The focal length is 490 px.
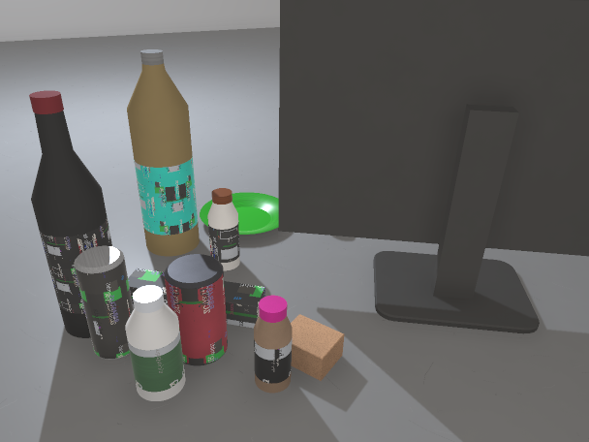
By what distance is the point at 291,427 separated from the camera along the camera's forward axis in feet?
1.687

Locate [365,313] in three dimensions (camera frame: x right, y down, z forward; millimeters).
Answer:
(99, 129, 681)

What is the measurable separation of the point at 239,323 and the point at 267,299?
14.1cm

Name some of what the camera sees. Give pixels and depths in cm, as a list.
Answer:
- box [315,347]: 56.9 cm
- monitor [485,136]: 58.7 cm
- bottle [65,207]: 53.8 cm
- can [105,299]: 54.7 cm

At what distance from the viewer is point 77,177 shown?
21.41 inches

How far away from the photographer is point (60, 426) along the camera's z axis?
509 millimetres

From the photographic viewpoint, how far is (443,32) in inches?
22.16

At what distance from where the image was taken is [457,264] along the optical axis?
2.212 ft

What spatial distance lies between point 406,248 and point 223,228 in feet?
1.039

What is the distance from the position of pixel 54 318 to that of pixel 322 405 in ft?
1.241

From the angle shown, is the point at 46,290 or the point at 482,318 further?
the point at 46,290

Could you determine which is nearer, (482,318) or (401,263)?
(482,318)

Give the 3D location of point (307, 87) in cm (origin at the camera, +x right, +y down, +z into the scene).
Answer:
(1.6, -16.5, 61.1)

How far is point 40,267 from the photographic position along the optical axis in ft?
2.500

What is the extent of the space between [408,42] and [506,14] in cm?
10.8

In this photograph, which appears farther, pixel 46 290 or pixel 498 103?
pixel 46 290

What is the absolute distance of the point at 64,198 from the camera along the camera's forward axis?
1.762ft

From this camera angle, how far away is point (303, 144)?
64.8 cm
